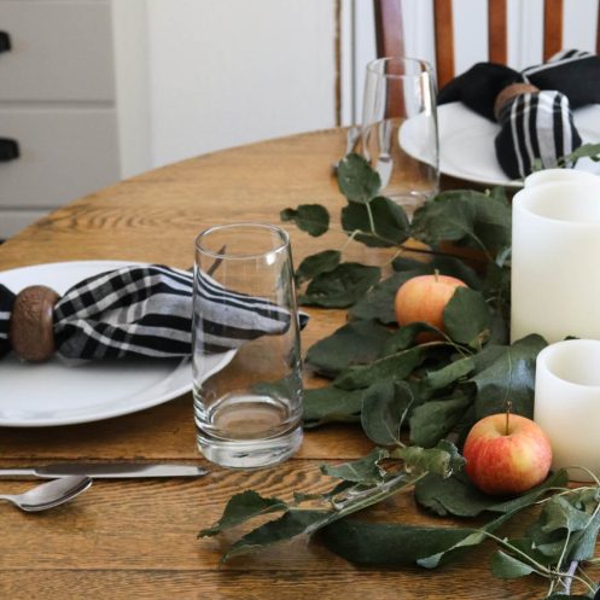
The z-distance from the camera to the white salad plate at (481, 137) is 182 cm.
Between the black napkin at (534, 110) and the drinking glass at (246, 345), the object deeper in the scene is the black napkin.
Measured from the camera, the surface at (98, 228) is 169 cm away.
